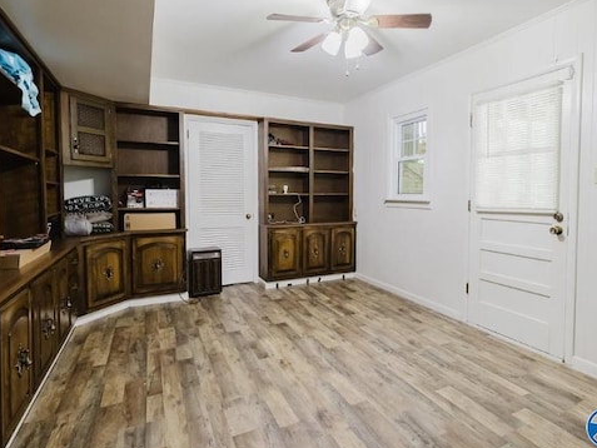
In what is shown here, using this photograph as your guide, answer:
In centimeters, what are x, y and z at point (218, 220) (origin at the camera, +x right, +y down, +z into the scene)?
(-102, -4, 475)

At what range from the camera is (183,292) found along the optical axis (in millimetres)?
4316

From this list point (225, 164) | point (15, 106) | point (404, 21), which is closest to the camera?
point (404, 21)

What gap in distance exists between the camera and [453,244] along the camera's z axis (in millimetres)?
3376

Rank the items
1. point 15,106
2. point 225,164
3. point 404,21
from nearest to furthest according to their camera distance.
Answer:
point 404,21, point 15,106, point 225,164

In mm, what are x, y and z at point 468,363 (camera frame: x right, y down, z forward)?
(1263, 1032, 2493)

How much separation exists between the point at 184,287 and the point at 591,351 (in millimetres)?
3936

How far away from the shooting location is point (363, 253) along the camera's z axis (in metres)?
5.02

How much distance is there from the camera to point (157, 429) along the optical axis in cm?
198

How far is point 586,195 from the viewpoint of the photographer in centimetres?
224

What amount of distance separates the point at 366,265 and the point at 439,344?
7.17 ft

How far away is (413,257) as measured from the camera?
13.0 feet

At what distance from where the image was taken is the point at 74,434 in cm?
197

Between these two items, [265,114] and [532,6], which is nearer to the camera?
[532,6]

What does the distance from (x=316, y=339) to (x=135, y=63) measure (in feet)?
8.83

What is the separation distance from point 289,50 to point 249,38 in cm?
41

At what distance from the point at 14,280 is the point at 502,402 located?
2.77 metres

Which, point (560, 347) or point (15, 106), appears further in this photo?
point (15, 106)

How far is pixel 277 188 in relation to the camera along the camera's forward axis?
16.7 feet

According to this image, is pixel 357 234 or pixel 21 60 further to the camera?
pixel 357 234

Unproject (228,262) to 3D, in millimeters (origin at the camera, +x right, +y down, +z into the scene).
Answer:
(-908, 506, 4852)

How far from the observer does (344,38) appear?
2879mm

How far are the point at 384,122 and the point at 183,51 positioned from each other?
2.42m
